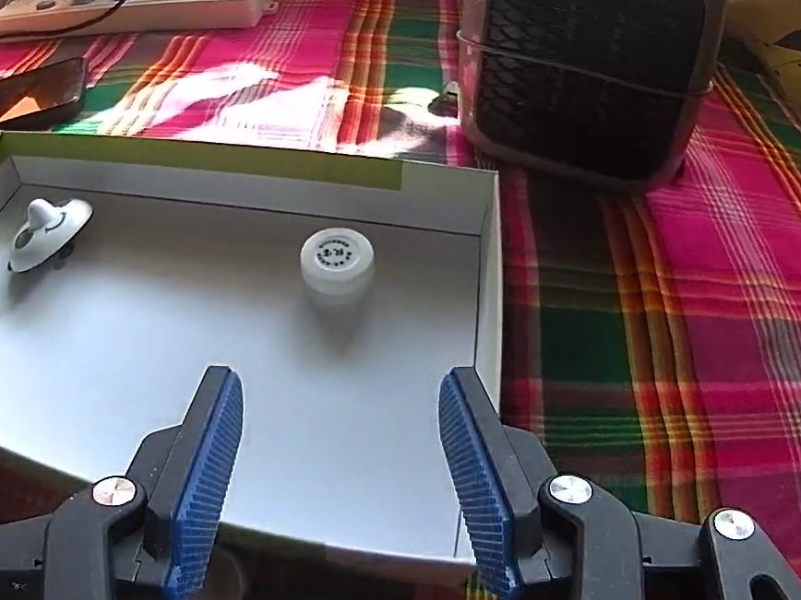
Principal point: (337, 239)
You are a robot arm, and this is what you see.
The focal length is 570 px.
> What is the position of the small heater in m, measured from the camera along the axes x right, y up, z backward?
(0.105, 0.095, -0.201)
